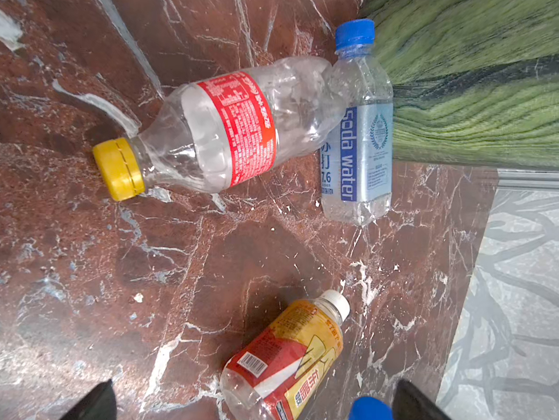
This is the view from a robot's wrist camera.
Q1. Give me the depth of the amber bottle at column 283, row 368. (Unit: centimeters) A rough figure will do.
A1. 22 centimeters

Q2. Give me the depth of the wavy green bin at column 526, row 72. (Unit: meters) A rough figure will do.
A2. 0.23 meters

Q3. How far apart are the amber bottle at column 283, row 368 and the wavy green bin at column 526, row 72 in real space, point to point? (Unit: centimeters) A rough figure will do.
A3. 26 centimeters

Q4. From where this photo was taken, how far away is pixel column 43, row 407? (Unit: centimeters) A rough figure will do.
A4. 16 centimeters

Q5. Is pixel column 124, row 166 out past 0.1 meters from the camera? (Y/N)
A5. Y

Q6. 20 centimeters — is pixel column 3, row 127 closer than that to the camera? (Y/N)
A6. Y

